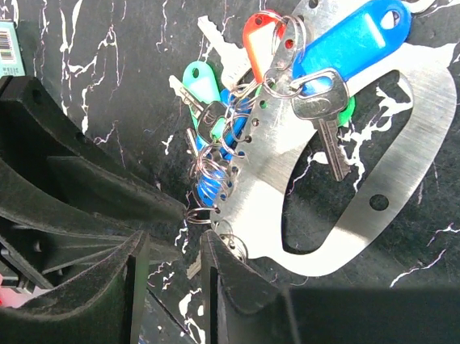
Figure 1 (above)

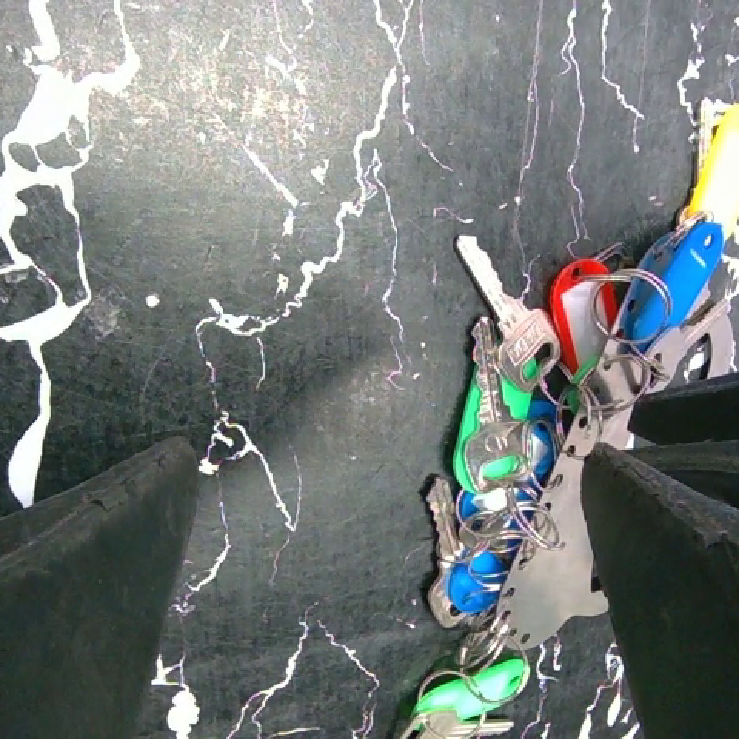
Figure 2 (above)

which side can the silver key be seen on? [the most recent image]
right

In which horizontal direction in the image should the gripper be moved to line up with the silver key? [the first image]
right

